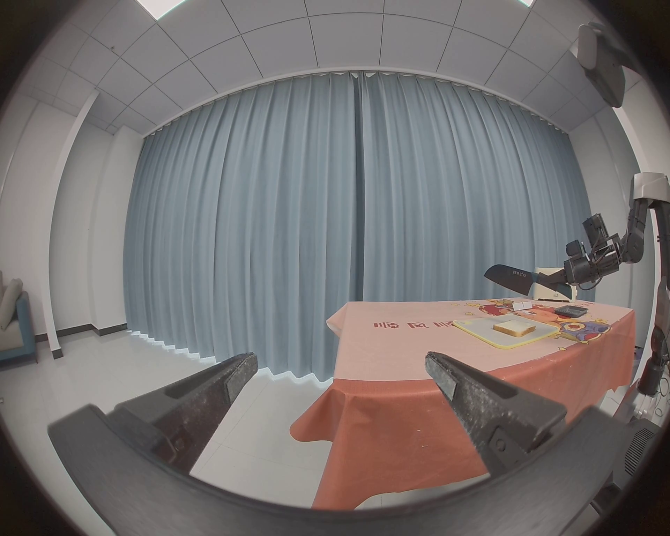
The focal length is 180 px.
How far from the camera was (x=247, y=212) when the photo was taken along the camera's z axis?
134.5 centimetres

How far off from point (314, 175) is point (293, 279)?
0.808 meters

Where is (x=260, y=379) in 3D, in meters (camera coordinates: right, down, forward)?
(-0.594, 0.905, 1.248)

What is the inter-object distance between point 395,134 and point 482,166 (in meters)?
0.787

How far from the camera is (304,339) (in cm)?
129.9

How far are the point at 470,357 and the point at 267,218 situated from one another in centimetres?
142.3

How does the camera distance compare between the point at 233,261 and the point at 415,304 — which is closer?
the point at 415,304

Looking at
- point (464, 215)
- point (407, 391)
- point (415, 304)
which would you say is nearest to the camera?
point (407, 391)

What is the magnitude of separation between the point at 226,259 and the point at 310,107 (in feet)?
5.008

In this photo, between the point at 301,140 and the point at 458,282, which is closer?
the point at 458,282

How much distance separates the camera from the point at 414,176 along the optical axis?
121.8cm

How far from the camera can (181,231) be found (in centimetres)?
140.7

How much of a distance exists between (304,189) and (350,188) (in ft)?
1.137

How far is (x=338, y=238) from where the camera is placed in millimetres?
1260

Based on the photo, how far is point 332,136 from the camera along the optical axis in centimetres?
127.9

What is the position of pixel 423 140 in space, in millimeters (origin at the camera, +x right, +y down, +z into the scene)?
(730, -1039, 1216)

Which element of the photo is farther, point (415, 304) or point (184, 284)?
point (184, 284)

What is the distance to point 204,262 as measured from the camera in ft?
4.525

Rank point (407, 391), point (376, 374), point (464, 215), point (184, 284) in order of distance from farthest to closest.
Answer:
1. point (184, 284)
2. point (464, 215)
3. point (376, 374)
4. point (407, 391)

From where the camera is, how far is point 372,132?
48.83 inches

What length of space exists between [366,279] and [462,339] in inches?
35.30

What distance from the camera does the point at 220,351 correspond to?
1364mm

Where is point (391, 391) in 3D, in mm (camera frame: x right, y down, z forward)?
(71, 155, 193)
